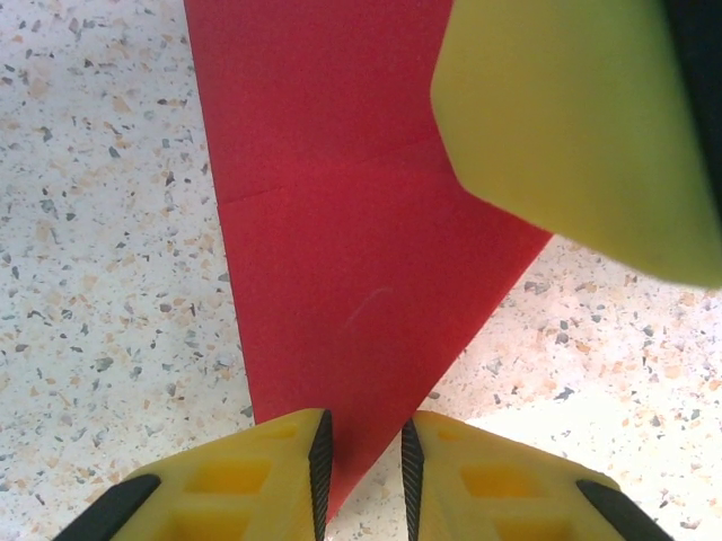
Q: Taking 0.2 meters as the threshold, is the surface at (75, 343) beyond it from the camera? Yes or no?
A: no
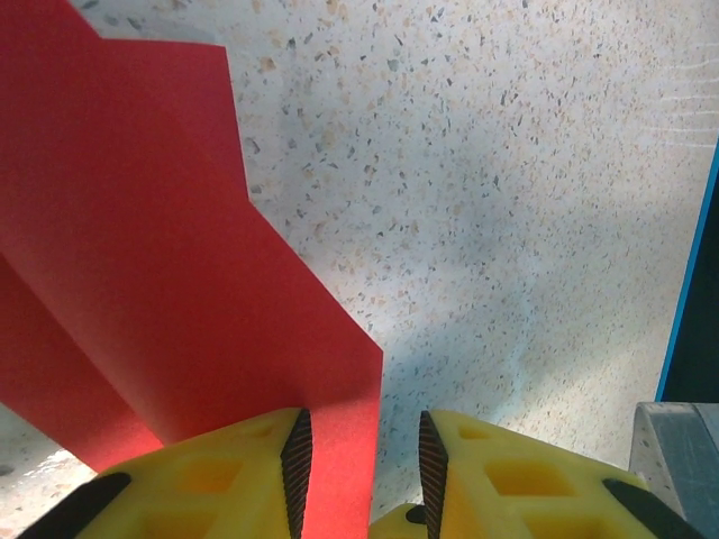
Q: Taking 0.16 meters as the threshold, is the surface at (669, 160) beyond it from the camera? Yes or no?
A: yes
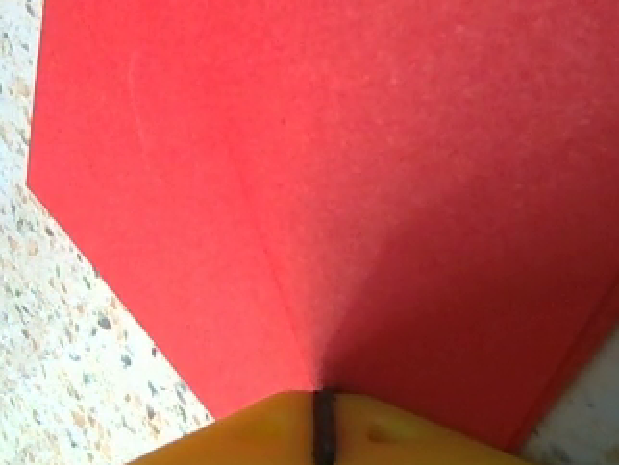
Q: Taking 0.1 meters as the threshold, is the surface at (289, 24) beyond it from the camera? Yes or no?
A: no
